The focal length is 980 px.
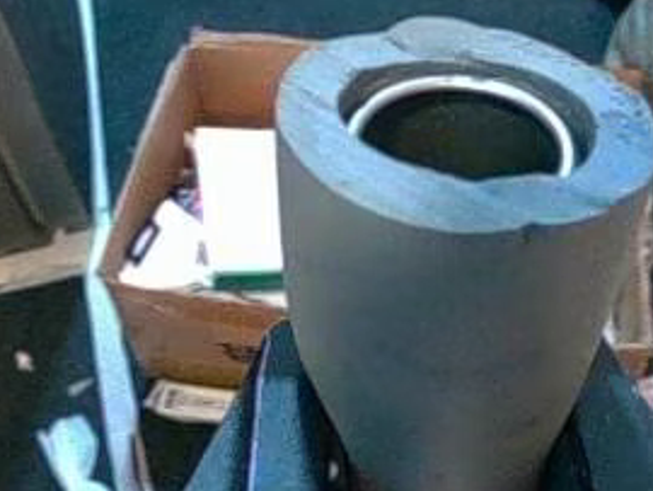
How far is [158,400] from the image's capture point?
3.226ft

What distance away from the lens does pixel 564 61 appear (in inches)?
3.14

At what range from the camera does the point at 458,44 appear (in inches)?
3.11

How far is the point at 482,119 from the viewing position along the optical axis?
7.8cm

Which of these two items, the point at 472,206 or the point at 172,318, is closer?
the point at 472,206

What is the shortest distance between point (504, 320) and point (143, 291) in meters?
0.812

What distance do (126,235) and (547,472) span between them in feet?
2.780

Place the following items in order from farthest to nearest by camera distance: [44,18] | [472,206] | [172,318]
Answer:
[44,18] → [172,318] → [472,206]

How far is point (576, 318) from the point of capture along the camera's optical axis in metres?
0.068

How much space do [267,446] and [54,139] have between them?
0.967 meters

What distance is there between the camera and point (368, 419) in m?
0.074

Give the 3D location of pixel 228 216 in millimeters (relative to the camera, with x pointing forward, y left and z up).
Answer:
(927, 93, 29)

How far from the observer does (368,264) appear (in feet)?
0.214

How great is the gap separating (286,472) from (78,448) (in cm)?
94.4

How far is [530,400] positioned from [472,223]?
0.058ft

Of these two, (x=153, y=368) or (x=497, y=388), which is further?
(x=153, y=368)

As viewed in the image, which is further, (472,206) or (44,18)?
(44,18)

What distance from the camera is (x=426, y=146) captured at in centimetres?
7.9

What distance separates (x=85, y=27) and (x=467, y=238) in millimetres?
1349

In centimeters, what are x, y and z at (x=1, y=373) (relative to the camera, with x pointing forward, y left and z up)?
(103.5, 34.3, -13.3)

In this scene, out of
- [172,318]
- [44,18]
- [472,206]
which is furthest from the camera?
[44,18]

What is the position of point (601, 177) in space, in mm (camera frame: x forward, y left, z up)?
(65, -18, 5)

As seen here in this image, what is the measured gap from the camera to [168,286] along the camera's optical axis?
2.949 feet
